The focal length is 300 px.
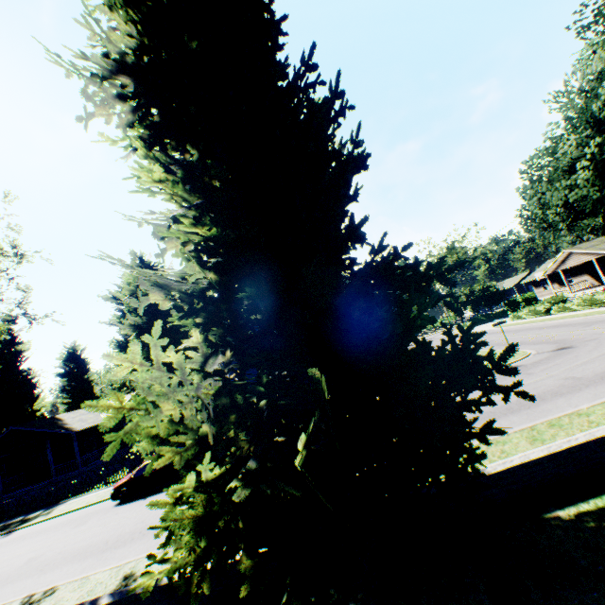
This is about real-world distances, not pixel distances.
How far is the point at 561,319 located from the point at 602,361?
18.0m

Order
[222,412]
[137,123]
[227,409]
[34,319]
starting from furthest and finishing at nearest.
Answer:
1. [34,319]
2. [137,123]
3. [222,412]
4. [227,409]

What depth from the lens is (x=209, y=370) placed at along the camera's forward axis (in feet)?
15.5

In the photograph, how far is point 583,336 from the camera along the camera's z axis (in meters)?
19.5

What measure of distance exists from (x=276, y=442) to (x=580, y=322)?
99.3ft

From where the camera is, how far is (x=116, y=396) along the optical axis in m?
4.57

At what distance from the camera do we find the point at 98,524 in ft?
47.0

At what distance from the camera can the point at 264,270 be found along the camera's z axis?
5.12 m

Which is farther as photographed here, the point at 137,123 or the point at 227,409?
the point at 137,123

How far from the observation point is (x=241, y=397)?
15.9ft

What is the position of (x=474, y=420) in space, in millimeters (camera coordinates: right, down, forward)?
(2847, 1953, 5020)

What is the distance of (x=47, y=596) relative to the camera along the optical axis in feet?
29.5

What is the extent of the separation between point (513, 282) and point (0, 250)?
9568 cm

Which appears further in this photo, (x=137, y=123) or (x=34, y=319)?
(x=34, y=319)

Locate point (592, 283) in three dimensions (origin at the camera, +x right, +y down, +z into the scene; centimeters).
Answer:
(4014, -268, 4191)

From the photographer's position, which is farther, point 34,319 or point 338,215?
point 34,319

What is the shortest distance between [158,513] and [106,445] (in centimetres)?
2393

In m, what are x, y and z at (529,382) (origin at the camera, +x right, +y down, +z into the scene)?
(10.59, 3.72, 14.09)

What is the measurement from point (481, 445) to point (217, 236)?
32.7 feet

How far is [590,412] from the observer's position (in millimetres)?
9219

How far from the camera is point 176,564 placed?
184 inches

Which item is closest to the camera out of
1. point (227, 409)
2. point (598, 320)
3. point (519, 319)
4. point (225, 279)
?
point (227, 409)

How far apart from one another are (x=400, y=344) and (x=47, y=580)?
1487cm
